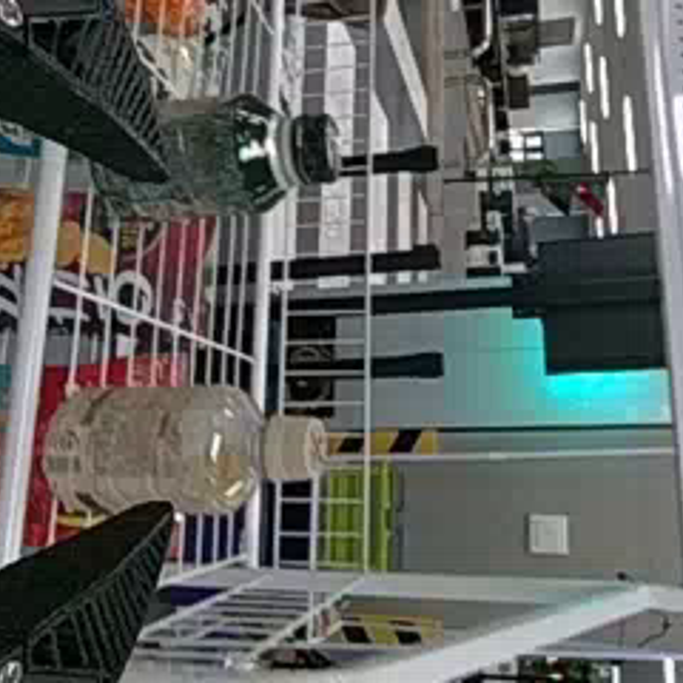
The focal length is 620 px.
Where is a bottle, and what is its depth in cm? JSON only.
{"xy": [243, 152], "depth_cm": 32.5}
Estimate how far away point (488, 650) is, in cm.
30.7
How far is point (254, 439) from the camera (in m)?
0.293
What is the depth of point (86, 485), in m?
0.285
